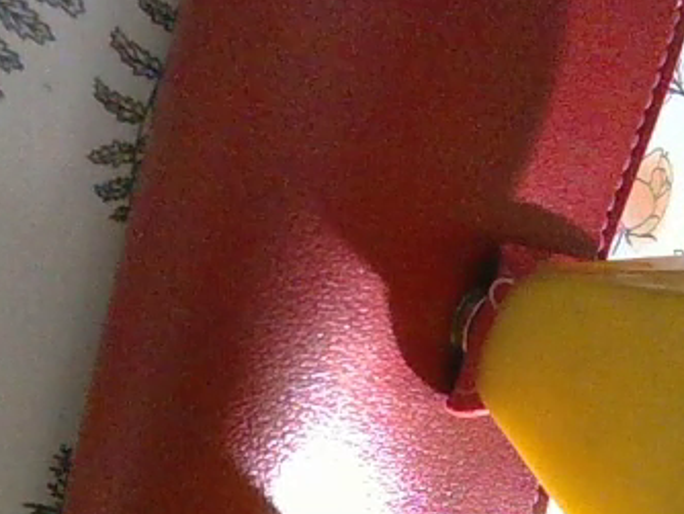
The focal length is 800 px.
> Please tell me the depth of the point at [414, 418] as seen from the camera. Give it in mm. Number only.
100
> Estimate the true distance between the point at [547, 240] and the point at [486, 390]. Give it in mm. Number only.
30
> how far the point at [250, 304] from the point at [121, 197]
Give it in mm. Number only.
17
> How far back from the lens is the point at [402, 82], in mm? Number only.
91
